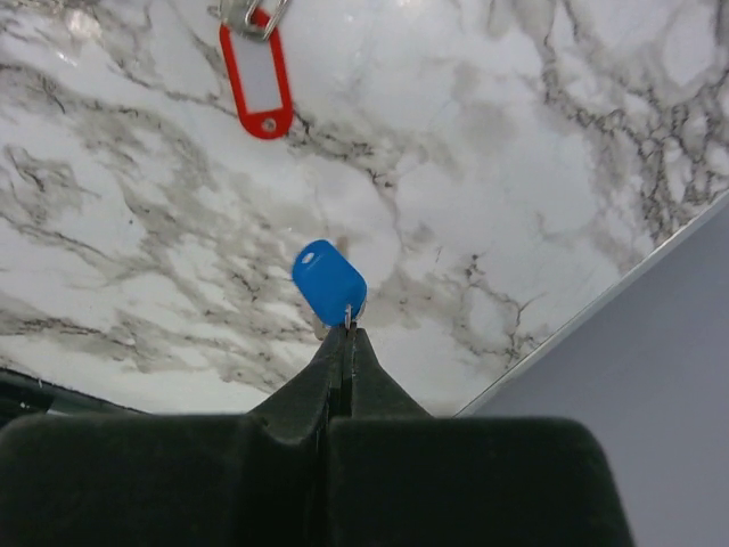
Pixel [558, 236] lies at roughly 242 mm from the camera.
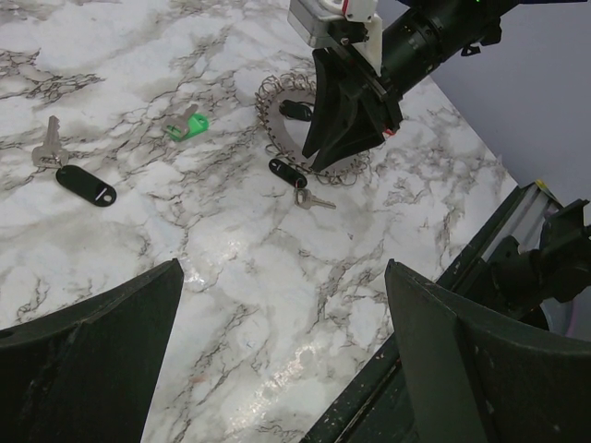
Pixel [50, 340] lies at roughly 72 mm from the camera.
